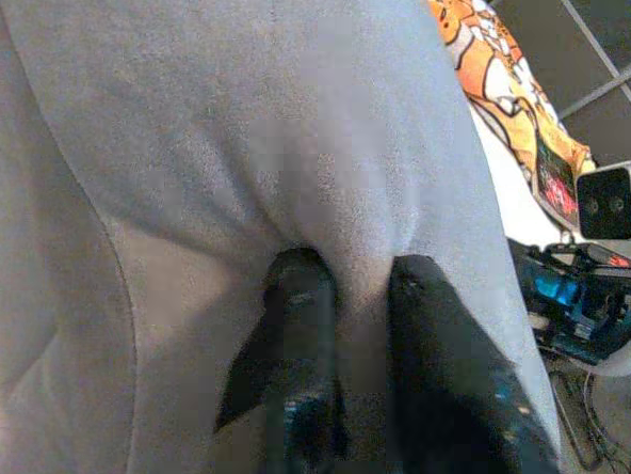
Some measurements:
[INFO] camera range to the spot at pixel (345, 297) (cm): 8.3
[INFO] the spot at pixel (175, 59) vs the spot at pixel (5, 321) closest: spot at pixel (175, 59)
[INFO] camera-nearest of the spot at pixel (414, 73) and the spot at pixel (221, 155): spot at pixel (221, 155)
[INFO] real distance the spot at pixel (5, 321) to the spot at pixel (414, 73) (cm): 16.2
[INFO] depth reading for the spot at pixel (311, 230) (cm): 8.8
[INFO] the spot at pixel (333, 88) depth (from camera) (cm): 9.5
